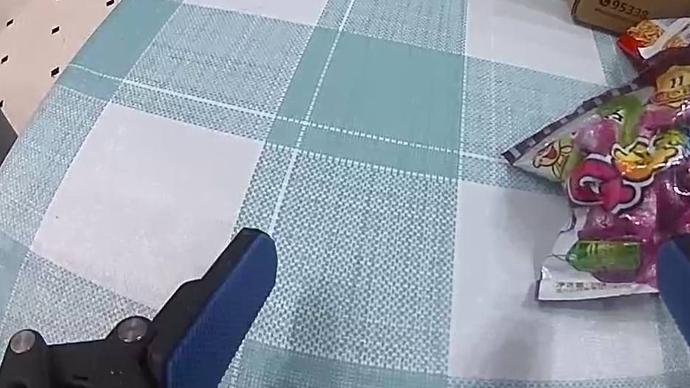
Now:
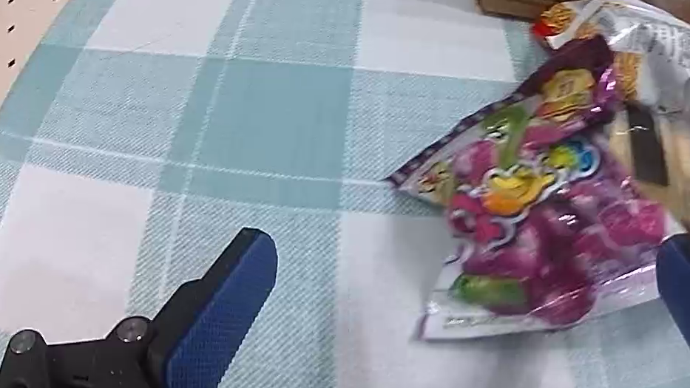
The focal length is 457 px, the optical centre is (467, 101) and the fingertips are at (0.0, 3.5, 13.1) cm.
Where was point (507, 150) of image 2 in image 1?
[624, 131]
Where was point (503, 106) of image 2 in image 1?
[619, 94]
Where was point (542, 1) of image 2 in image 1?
[631, 17]
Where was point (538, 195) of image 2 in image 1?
[663, 163]
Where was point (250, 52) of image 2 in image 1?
[361, 28]
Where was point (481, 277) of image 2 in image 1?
[600, 242]
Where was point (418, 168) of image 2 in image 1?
[535, 146]
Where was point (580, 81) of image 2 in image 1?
[689, 76]
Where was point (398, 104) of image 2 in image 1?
[507, 92]
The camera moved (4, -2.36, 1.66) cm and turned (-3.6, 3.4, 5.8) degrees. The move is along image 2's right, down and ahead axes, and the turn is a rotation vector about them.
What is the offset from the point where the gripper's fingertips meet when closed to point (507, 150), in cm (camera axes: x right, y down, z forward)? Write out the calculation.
Same point in image 1: (624, 131)
Lens distortion: too large to triangulate
Depth ~ 16.1 cm
Right of the camera = (x - centre x) * depth / focal length = (507 - 467) * 16.1 / 457 = 1.4 cm
Down from the camera = (y - centre y) * depth / focal length = (150 - 101) * 16.1 / 457 = 1.7 cm
From the fingertips = (right, down, depth) - fingertips = (1.4, 1.7, 16.1) - (0.0, 3.5, 13.1) = (1.4, -1.8, 3.0) cm
Between the fingers? no
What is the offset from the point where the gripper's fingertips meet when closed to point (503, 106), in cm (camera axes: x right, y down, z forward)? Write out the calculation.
Same point in image 1: (619, 94)
Lens distortion: too large to triangulate
Depth ~ 17.4 cm
Right of the camera = (x - centre x) * depth / focal length = (503 - 467) * 17.4 / 457 = 1.4 cm
Down from the camera = (y - centre y) * depth / focal length = (106 - 101) * 17.4 / 457 = 0.2 cm
From the fingertips = (right, down, depth) - fingertips = (1.4, 0.2, 17.4) - (0.0, 3.5, 13.1) = (1.4, -3.3, 4.3) cm
Between the fingers? no
